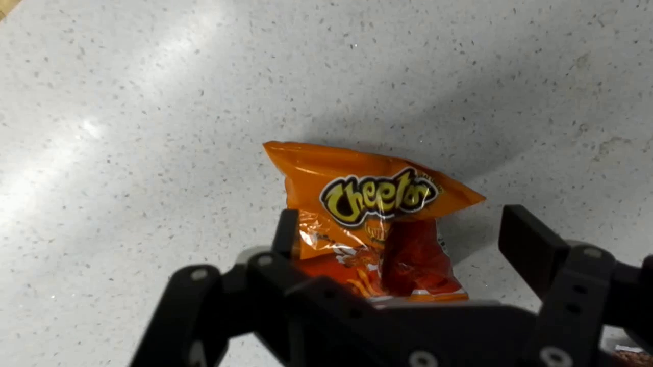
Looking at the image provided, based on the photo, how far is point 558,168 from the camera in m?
0.25

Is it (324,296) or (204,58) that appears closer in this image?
(324,296)

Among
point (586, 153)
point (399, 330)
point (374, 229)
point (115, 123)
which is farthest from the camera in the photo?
point (586, 153)

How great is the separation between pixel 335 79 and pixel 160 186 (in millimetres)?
129

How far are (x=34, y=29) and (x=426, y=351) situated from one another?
257 millimetres

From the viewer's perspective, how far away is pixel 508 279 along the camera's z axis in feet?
0.89

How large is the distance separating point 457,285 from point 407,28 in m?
0.16

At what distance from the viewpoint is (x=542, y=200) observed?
0.842ft

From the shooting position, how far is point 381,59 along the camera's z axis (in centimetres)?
22.5

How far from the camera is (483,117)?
0.24 meters

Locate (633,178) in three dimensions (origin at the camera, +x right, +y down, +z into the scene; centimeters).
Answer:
(21.0, 0.0, 25.7)

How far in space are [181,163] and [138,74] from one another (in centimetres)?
5.7

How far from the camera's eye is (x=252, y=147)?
233mm

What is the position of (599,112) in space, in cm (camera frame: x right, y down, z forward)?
(17.7, -4.4, 24.4)

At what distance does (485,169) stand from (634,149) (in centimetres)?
10.3

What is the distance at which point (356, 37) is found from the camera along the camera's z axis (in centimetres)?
22.1

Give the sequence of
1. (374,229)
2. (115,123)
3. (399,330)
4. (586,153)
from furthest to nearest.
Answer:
(586,153) > (115,123) > (374,229) > (399,330)

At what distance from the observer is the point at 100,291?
0.823 feet

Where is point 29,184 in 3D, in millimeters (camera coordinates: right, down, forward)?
(-185, 3, 230)

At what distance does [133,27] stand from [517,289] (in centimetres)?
30.6

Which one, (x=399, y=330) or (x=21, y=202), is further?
(x=21, y=202)

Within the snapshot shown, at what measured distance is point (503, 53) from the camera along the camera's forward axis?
0.23 meters

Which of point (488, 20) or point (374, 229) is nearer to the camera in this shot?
point (374, 229)
